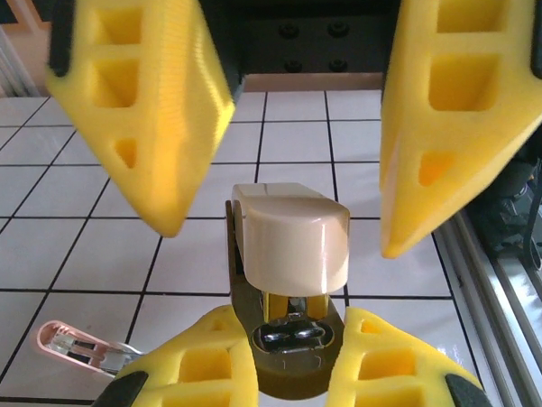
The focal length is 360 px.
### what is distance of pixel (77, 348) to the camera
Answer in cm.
It's roughly 27.5 cm from the lens.

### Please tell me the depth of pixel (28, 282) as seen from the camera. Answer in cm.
Looks like 37.0 cm.

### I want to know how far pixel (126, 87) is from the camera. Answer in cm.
7.7 cm from the camera.

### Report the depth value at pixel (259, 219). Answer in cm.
7.0 cm, roughly.

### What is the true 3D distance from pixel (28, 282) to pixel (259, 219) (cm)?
About 39.9 cm.

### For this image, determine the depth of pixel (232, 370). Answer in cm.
Approximately 6.6 cm.

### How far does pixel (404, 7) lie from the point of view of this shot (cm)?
It's roughly 6.4 cm from the lens.

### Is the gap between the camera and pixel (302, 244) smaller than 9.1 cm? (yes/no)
Yes

